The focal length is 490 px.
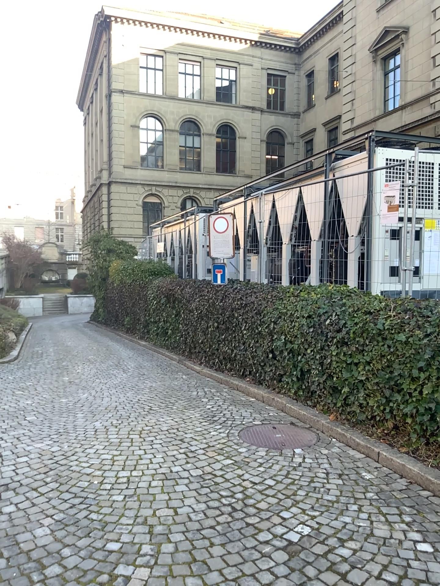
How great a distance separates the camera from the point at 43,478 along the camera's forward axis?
3590 mm

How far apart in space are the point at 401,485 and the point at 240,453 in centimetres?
127

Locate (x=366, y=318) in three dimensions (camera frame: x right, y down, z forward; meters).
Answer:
(1.37, 0.29, 4.55)

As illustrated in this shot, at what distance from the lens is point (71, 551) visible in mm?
2699

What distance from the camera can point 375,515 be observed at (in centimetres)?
305

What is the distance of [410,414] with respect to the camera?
392 centimetres

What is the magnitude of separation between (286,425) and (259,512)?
1.72 m

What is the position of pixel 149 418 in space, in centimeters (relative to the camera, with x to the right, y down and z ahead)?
(-70, 133, 493)

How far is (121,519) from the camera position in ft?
9.96

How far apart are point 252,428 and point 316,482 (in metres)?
1.26

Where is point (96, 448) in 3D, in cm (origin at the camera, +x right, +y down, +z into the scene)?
(-104, 137, 416)

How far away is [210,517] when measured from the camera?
3064mm

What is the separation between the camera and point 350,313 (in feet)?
15.7

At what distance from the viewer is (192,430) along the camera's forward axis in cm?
463

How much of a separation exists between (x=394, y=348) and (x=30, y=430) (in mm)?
3351

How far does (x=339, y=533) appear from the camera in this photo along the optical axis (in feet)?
9.40
